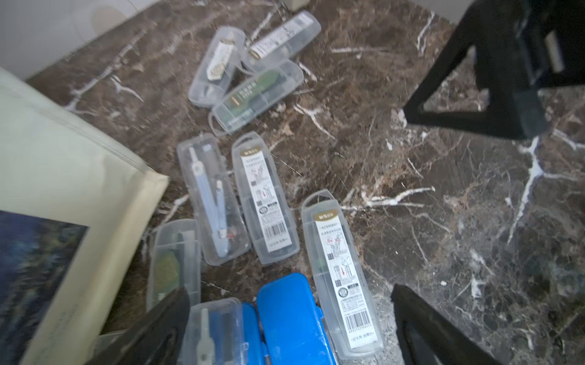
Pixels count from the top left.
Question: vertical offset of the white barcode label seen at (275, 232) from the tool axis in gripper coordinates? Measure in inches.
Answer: 1.8 down

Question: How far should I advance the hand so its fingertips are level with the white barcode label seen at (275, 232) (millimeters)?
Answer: 96

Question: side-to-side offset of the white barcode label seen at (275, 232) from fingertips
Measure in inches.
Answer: 0.6 left

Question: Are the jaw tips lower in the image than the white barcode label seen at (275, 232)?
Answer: yes

